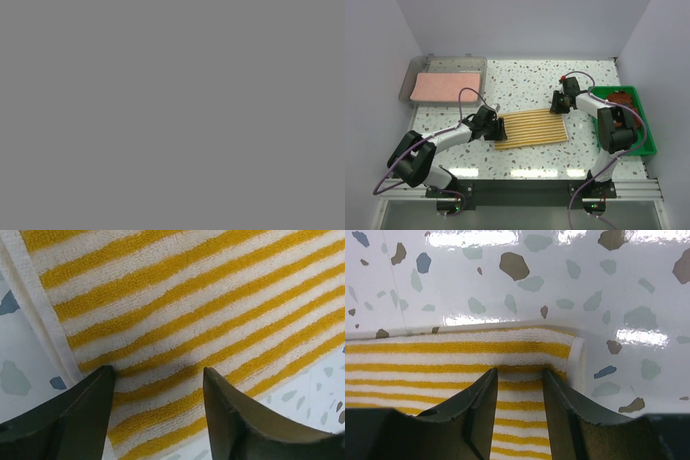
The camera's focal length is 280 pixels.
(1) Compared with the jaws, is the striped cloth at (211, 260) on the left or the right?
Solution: right
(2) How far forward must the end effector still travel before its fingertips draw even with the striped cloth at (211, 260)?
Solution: 5.3 cm
